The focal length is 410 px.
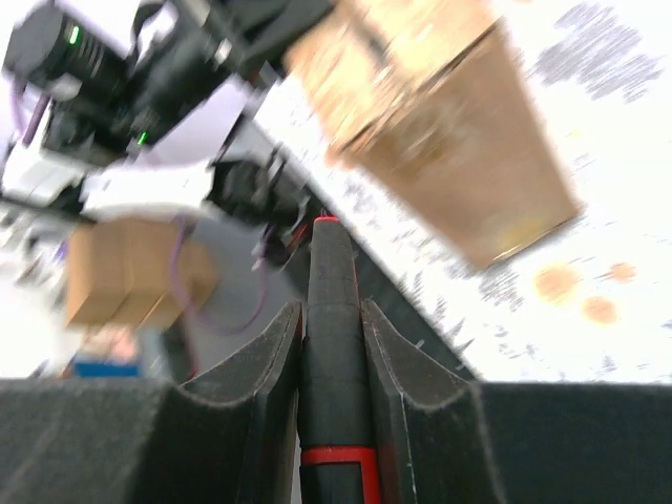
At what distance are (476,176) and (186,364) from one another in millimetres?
681

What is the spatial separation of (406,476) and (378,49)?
0.799 feet

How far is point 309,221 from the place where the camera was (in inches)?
23.82

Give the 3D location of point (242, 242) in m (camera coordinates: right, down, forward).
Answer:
(-0.166, -0.026, 0.728)

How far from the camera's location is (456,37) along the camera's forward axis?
0.21m

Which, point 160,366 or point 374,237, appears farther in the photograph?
point 160,366

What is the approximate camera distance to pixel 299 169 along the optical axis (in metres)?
0.66

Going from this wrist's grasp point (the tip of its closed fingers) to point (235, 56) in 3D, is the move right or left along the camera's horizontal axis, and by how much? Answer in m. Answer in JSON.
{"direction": "left", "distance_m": 0.073}

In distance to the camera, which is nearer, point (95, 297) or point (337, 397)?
point (337, 397)

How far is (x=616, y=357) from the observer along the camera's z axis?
0.32m

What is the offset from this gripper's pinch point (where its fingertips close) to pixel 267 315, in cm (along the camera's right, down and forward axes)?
(-10.5, 7.1, 48.6)

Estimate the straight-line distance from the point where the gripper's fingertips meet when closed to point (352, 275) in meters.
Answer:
0.01

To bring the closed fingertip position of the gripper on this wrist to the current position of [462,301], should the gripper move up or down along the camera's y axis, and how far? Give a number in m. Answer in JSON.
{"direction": "down", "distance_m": 0.027}

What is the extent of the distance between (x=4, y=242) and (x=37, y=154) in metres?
1.07

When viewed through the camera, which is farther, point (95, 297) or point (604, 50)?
point (95, 297)

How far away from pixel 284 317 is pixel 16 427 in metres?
0.09

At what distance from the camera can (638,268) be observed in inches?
12.72

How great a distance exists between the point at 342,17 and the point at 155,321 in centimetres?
58.7

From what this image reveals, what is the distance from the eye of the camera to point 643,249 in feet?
1.06

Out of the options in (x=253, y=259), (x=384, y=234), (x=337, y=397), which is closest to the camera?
(x=337, y=397)

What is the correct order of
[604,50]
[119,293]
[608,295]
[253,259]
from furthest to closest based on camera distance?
1. [253,259]
2. [119,293]
3. [604,50]
4. [608,295]

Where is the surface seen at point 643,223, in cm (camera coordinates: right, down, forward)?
(24.6, -2.7, 32.8)

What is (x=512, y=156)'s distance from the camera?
0.26 meters

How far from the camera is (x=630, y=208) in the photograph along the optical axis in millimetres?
335

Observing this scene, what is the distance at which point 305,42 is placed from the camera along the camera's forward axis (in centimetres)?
30.4

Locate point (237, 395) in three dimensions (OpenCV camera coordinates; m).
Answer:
(-0.016, 0.023, 0.069)
